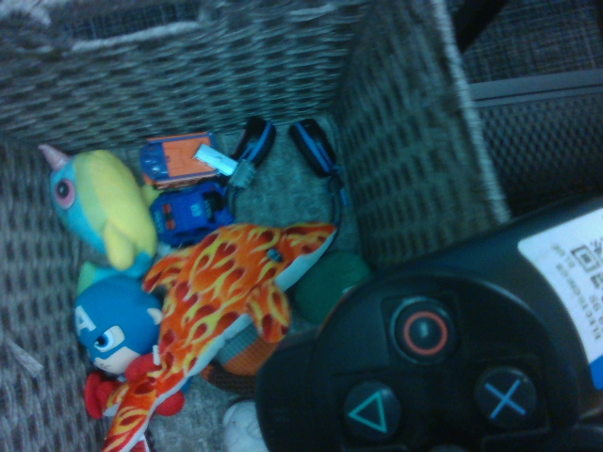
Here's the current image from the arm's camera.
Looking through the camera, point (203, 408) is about 331 millimeters away.
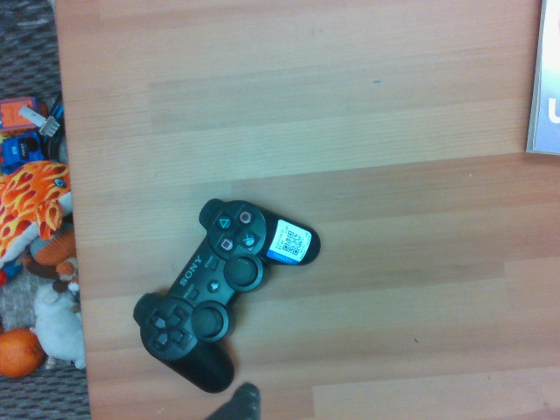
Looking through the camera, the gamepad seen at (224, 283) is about 381 millimeters away.
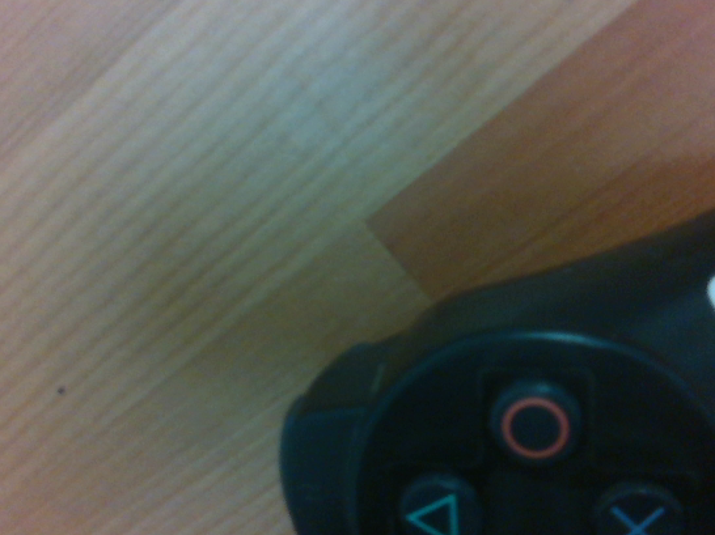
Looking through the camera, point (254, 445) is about 137 millimeters away.
